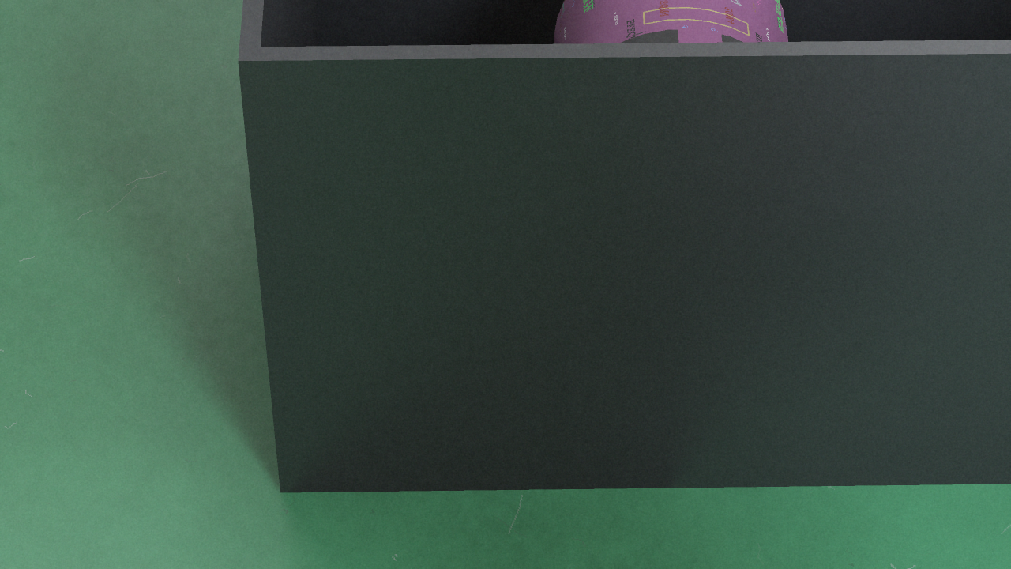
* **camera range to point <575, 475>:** 74.2 cm
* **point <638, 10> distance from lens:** 75.0 cm
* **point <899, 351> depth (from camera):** 70.5 cm
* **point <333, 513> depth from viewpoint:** 74.0 cm
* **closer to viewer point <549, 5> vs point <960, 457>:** point <960, 457>
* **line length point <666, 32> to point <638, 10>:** 1.6 cm
